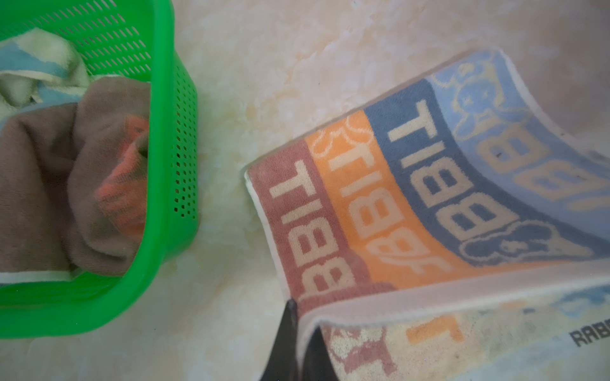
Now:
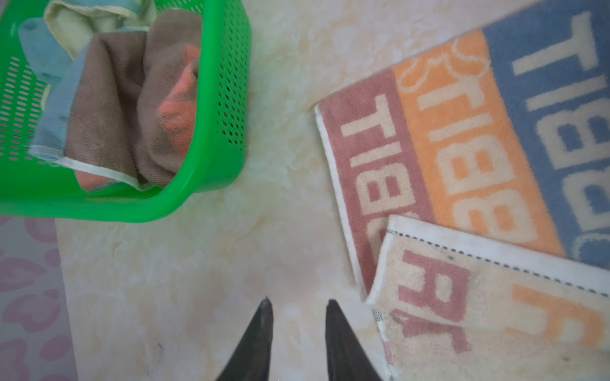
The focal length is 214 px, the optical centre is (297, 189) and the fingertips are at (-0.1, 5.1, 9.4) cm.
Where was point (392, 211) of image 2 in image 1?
[322, 258]
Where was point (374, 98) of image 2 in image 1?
[293, 163]
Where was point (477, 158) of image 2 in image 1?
[376, 206]
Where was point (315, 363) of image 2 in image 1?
out of view
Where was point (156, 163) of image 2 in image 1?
[95, 250]
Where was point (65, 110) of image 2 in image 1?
out of view
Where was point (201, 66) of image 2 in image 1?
[150, 144]
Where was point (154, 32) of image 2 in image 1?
[86, 102]
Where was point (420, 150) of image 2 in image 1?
[336, 205]
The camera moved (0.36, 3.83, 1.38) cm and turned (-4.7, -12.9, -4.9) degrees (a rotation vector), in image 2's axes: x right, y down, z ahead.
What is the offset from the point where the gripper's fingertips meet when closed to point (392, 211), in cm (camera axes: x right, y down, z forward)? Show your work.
Match in image 1: (322, 258)
Lens distortion: small, but non-square pixels can throw off triangulation
Depth by eye ≈ 17.8 cm
Right of the camera = (x - centre x) * depth / focal length = (392 - 297) * 17.8 / 214 = 7.9 cm
Down from the camera = (y - centre y) * depth / focal length = (211 - 189) * 17.8 / 214 = 1.8 cm
Offset = (right, down, depth) - fingertips = (7.9, 1.8, 17.8) - (-0.1, 5.1, 9.4) = (8.0, -3.3, 8.4) cm
Would the fingertips close on that exact spot? no
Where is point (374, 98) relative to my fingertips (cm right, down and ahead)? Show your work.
Match in image 1: (293, 163)
Lens distortion: small
Without the rotation = (293, 163) rotated by (4.7, 12.9, 4.9) degrees = (345, 146)
Disparity in y = 146 - 98 = 48 px
Pixels from centre = 146 - 189 = -43 px
Depth = (focal length * move down - pixels from centre * move ahead) / disparity = (214 * 3.83 - (-43) * 1.38) / 48 = (819.62 - (-59.34)) / 48 = 878.96 / 48 = 18.3 cm
Right of the camera ≈ 6.6 cm
Down from the camera ≈ -7.3 cm
Offset = (right, down, depth) - fingertips = (6.6, -7.3, 18.3) - (-0.1, 5.1, 9.4) = (6.7, -12.4, 8.9) cm
Would the fingertips close on that exact spot? no
